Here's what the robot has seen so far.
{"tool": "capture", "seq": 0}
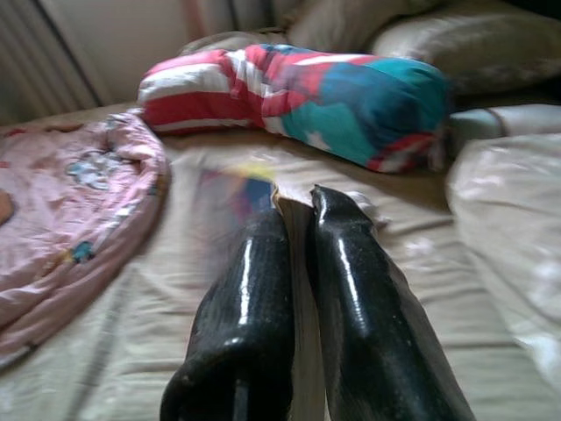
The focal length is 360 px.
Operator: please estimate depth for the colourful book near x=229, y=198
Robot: 74.2 cm
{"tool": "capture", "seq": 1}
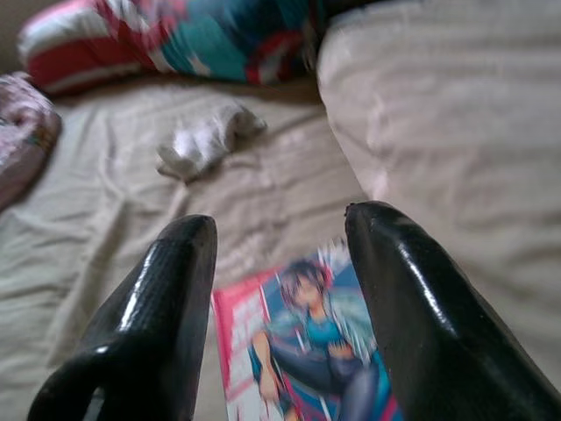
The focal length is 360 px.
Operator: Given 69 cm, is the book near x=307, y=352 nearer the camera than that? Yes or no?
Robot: yes
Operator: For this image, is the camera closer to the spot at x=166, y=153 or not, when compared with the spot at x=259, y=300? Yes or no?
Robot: no
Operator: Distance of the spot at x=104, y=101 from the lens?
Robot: 85.3 cm
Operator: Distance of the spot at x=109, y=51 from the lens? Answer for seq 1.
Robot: 85.3 cm
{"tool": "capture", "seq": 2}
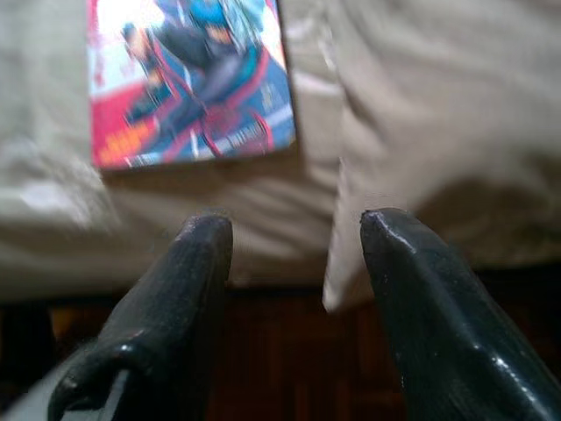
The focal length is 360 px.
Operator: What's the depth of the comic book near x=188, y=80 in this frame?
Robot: 27.2 cm
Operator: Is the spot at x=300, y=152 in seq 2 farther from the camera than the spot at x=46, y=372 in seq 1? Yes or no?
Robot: no
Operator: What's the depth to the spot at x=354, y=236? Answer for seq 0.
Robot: 7.1 cm
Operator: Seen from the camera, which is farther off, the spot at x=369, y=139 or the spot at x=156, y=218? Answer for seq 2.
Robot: the spot at x=156, y=218
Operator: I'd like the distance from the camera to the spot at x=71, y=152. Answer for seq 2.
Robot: 26.5 cm
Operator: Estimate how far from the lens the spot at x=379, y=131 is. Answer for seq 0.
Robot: 61.1 cm
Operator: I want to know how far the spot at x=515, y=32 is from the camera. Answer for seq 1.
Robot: 36.0 cm
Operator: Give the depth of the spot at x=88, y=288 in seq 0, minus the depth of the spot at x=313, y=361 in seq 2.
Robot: -25.1 cm
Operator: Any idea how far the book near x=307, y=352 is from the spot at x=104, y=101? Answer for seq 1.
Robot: 81.7 cm
